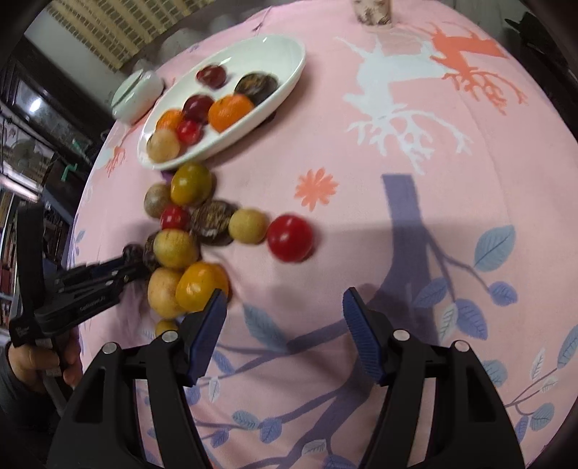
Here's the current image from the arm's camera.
Q: closer one? the spot at (275, 236) / the spot at (182, 358)
Reply in plain English.
A: Going with the spot at (182, 358).
Q: How distant is the spot at (103, 255) from the tablecloth at (361, 201) in inches? Reply in plain English.
A: Roughly 14.2 in in a straight line.
Q: Determine whether the spot at (186, 58) is positioned at a distance of less than 7 in from the camera.
A: no
Q: How far does the tablecloth at (361, 201) lie from the point of view of this shot in inches? Reply in plain English.
A: Estimated at 5.8 in.
Q: Please report the distance between the lens and the spot at (394, 70). Measure in inches. Reply in plain English.
A: 6.5 in from the camera.
Q: How far off is the spot at (394, 70) from the spot at (186, 58) in inches? Reply in plain English.
A: It's about 18.7 in.
Q: Of the spot at (268, 354) and the spot at (103, 255), which is a longer way from the camera? Reply in plain English.
A: I'd go with the spot at (103, 255).
Q: How far is the spot at (286, 233) from where the picture was taken in inches? Reply in plain English.
A: It's 5.4 in away.
